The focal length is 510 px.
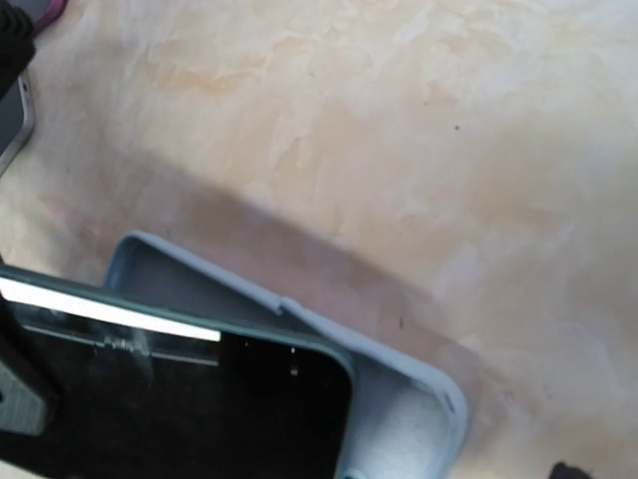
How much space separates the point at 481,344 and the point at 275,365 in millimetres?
59

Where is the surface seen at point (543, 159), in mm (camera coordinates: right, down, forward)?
(64, -22, 133)

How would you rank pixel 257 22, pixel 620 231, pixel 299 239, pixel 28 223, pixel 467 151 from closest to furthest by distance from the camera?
pixel 620 231 → pixel 467 151 → pixel 299 239 → pixel 257 22 → pixel 28 223

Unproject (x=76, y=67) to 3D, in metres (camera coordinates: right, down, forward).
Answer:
(-0.136, -0.099, 0.267)

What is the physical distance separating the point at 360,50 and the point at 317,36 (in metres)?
0.021

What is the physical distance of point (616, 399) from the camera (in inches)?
4.48

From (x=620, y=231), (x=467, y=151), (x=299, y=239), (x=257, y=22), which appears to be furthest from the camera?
(x=257, y=22)

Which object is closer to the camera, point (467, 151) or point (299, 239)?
point (467, 151)

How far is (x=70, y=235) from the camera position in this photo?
24.1cm

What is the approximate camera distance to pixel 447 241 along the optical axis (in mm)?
144

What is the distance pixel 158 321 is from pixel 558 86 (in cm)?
13.3

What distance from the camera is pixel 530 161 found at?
0.443 feet

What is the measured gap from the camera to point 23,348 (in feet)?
0.463

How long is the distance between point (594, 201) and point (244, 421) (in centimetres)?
11.8

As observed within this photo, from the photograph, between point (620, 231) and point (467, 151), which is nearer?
point (620, 231)

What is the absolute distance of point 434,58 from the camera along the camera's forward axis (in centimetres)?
15.5

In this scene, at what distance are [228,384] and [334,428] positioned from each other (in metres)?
0.034

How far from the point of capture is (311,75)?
0.179m

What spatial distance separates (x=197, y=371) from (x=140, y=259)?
3.05 inches

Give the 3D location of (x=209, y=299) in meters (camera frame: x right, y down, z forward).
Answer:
(-0.038, 0.022, 0.183)

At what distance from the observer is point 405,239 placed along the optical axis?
15.1cm

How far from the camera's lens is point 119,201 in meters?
0.223

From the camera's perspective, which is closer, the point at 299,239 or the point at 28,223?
the point at 299,239
